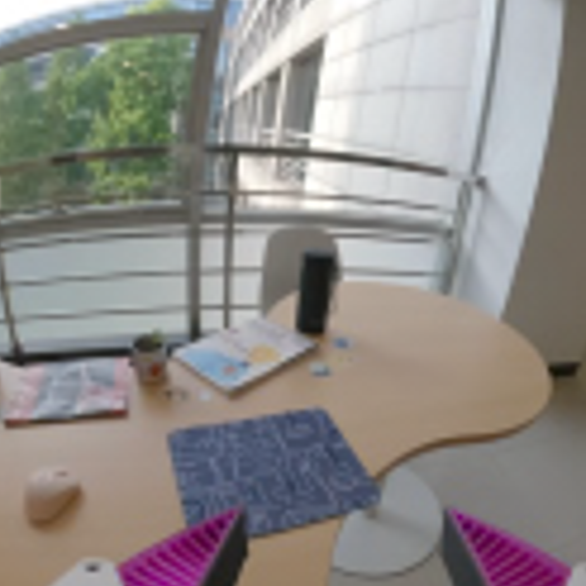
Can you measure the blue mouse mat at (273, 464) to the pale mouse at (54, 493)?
0.36 m
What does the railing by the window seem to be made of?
Metal
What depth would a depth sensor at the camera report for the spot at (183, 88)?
1.88 m
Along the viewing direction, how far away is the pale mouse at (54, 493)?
0.50 m
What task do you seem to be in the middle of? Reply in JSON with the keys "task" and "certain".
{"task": "possibly handling or tidying items on a desk; the gripper is open and not visibly holding anything", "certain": false}
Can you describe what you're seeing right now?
I see a curved wooden desk by a railing and large window, with a patterned blue mat, a pale mouse, a small cup-like pot, some printed booklets and a tall black object on it, and my magenta gripper fingers at the bottom edge.
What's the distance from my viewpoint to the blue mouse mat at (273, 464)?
0.64 m
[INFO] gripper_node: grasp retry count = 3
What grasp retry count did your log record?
3 retries
